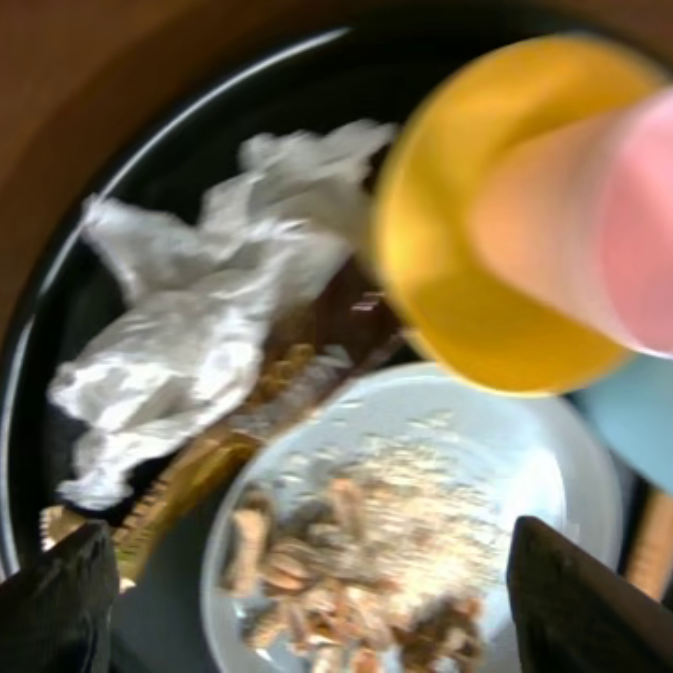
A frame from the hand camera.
**Fingertips: closer than 8 centimeters to the plate near [516, 447]?**
no

**How should the TCP move vertically in its camera image, up or down, to point straight at the pink cup?**
Should be up.

**How far must I translate sideways so my jaws align with the pink cup? No need to be exact.**
Maybe 9 centimeters to the right.

**how to center the jaws on the black tray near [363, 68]? left or right, up or down, how much
No need to be exact.**
About 2 centimeters to the right and 6 centimeters up.

